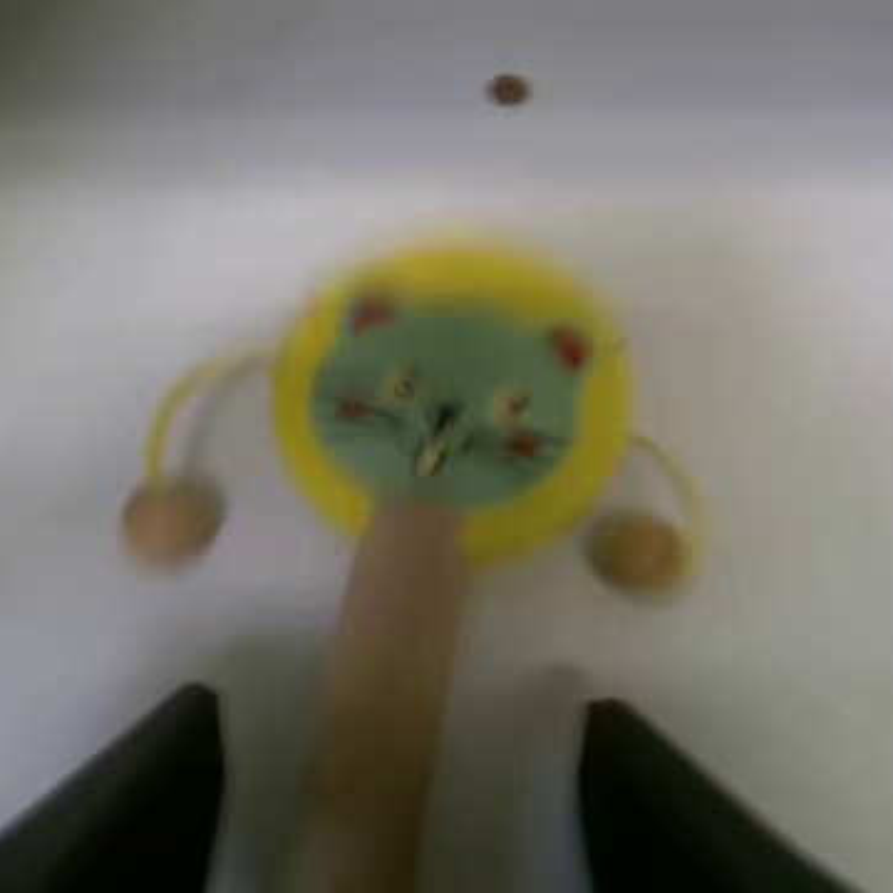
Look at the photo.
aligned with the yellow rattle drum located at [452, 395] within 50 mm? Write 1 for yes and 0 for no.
1
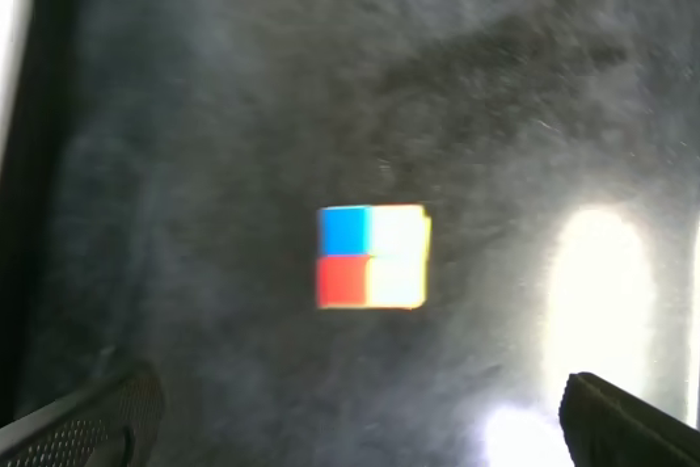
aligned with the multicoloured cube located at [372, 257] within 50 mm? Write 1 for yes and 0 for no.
1
